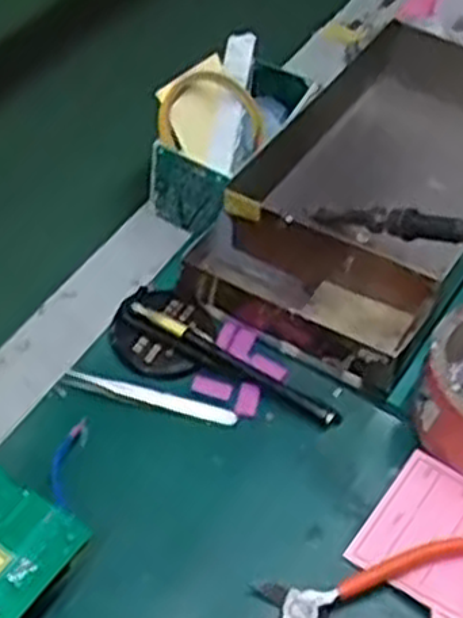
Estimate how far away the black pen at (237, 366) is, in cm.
62.9
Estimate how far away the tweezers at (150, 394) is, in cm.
61.5
